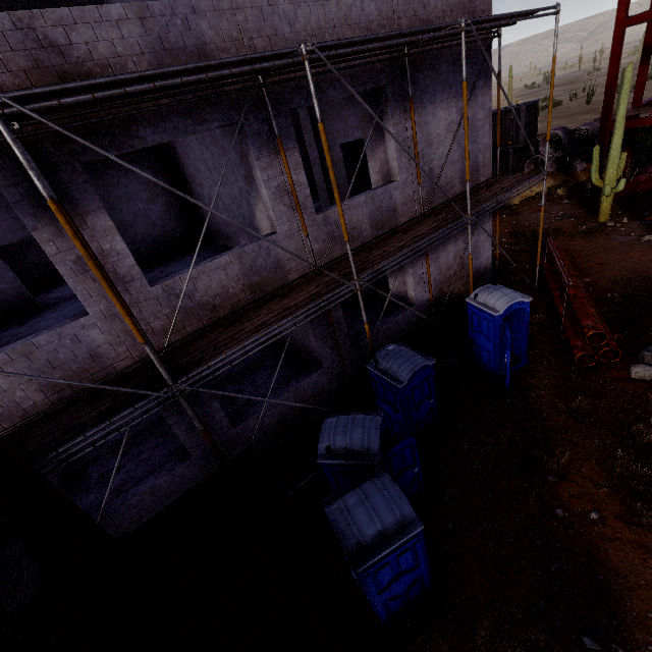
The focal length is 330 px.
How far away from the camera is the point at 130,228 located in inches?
490

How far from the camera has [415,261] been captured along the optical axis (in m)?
10.4

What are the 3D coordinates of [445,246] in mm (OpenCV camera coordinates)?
(4073, -2721, 11094)

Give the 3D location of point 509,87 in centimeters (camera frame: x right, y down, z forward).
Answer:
(2341, -3041, 4150)

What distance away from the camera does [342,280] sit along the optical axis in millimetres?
6574

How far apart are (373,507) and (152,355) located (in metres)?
3.97

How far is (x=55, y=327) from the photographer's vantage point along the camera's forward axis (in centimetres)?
563

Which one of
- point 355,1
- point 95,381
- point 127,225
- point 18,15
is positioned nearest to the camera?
point 18,15

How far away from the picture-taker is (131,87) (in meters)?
3.90

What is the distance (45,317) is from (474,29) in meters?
13.7

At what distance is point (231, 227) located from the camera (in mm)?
10938

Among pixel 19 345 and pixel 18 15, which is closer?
pixel 18 15

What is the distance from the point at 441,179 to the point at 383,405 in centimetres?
710

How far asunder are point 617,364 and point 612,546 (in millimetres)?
5107

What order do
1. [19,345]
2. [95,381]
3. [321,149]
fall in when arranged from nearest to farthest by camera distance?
[19,345], [95,381], [321,149]

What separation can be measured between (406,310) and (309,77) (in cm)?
730

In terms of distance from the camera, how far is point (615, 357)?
8.65 metres

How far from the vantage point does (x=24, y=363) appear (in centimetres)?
543

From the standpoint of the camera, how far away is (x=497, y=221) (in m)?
12.1

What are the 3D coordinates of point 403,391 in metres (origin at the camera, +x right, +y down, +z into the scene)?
(1.72, 1.45, 7.20)

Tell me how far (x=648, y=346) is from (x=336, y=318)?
8.27 m

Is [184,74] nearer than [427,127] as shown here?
Yes
